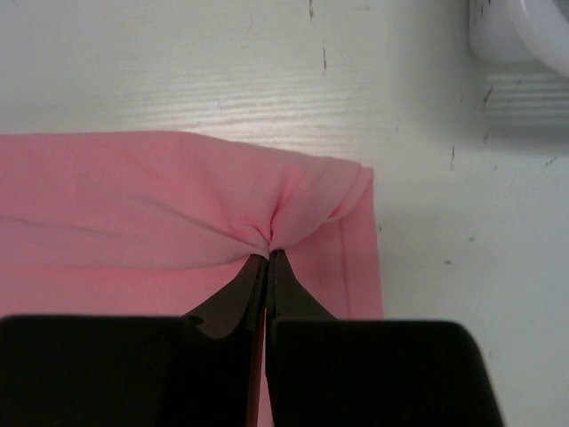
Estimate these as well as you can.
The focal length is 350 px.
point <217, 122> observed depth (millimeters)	224
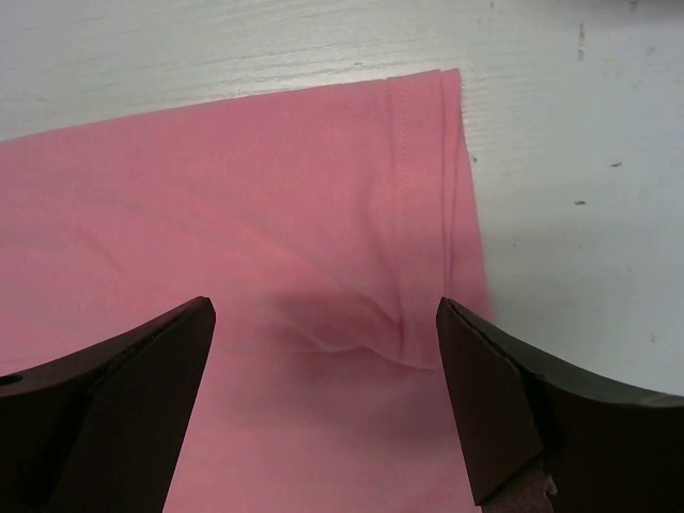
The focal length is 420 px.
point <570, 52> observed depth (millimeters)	180
